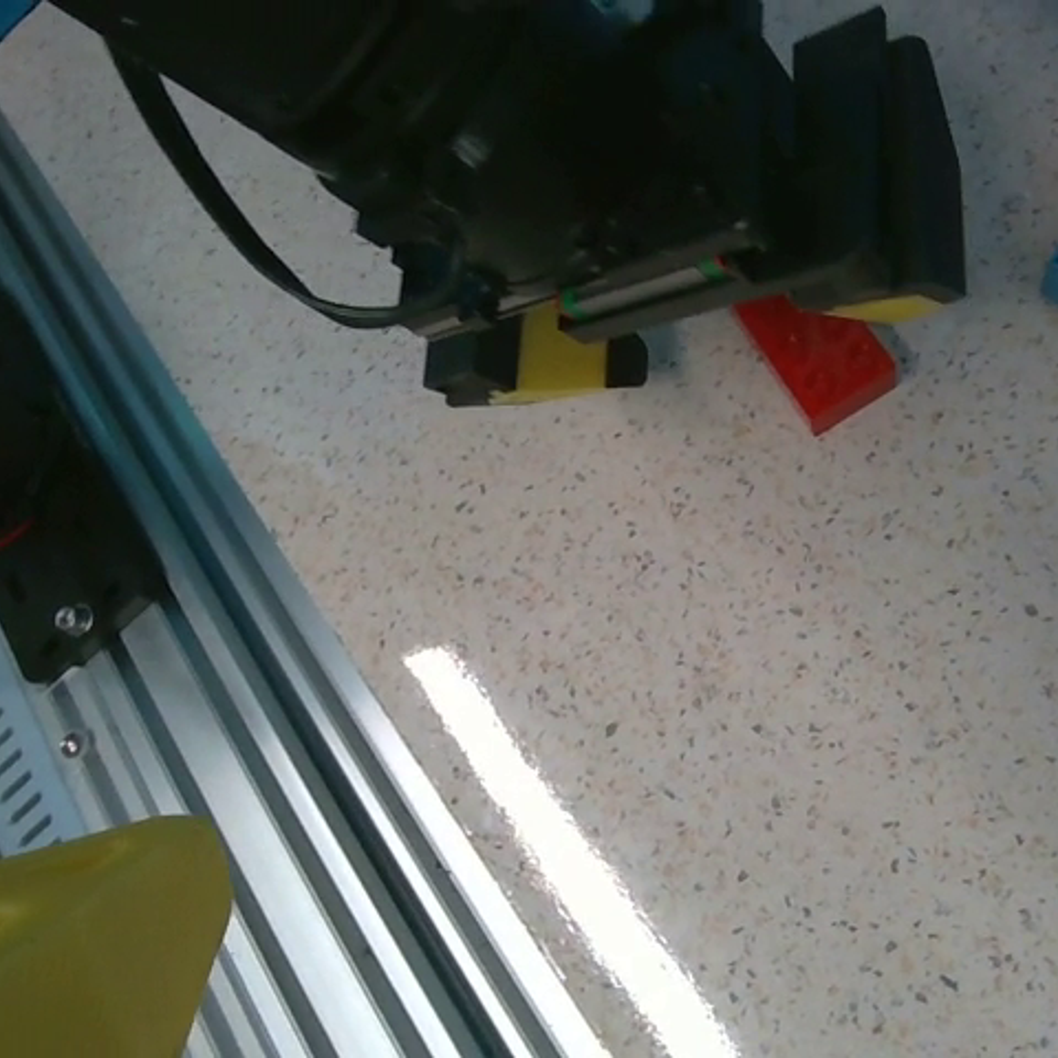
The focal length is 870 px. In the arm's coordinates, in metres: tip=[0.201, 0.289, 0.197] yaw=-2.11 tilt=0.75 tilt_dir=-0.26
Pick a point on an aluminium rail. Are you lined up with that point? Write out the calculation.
Aluminium rail: pixel (150, 640)
Spot straight below the gripper: (803, 797)
Offset right in the image ≈ -0.258 m
Offset up in the image ≈ 0.060 m
Image right, in the arm's axes = (cos(yaw), sin(yaw)) = (cos(-2.11), sin(-2.11)) = (-0.513, -0.858)
Image up, in the arm's axes = (-sin(yaw), cos(yaw)) = (0.858, -0.513)
Move = offset right * image right + offset up * image up = -0.258 * (-0.513, -0.858) + 0.060 * (0.858, -0.513) = (0.184, 0.191) m
New position = tip + move = (0.201, 0.289) + (0.184, 0.191) = (0.385, 0.480) m
Length of the move = sqrt(0.184^2 + 0.191^2) = 0.265 m
Lined up (within 0.02 m)? 0.265 >= 0.02, so no
